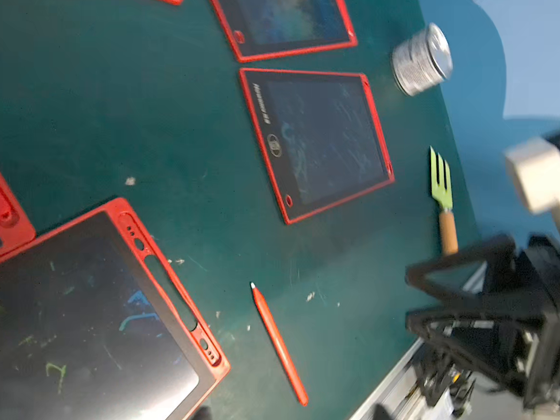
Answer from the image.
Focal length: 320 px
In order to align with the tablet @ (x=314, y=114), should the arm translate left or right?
My answer: right.
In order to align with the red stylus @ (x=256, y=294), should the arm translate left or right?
My answer: left.
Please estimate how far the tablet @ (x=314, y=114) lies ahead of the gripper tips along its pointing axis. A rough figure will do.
Around 12 inches forward.
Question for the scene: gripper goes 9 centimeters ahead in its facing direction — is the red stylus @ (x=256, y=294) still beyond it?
yes
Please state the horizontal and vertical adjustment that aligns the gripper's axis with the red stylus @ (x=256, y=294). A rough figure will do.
You'd move 1 inch left and 3 inches down.
